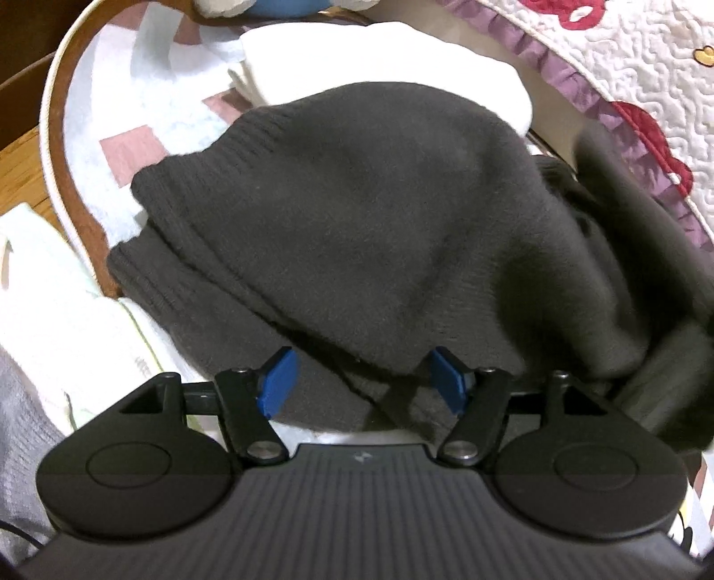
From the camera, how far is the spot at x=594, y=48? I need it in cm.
It's 27.6 cm away.
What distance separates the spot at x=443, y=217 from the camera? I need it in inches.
It's roughly 6.2 in from the lens.
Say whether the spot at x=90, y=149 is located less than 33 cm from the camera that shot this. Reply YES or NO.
YES
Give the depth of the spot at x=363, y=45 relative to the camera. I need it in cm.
The spot at x=363, y=45 sits about 27.8 cm away.
